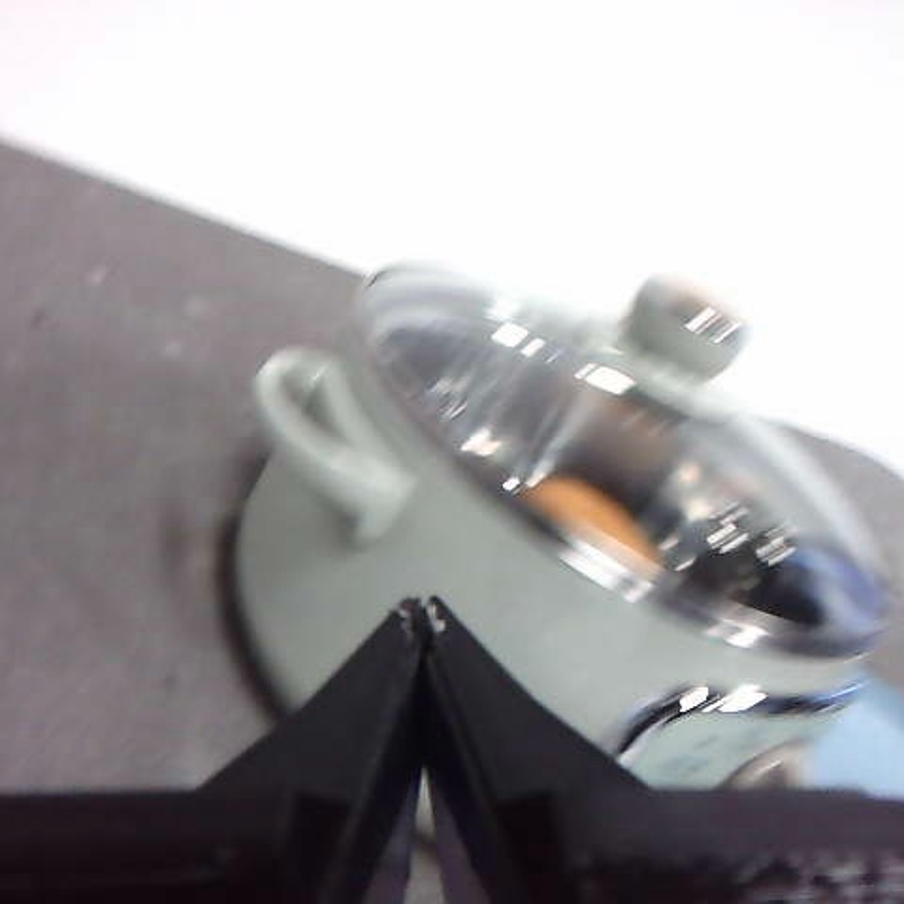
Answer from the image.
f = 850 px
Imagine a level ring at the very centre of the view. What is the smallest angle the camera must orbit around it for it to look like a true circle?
66°
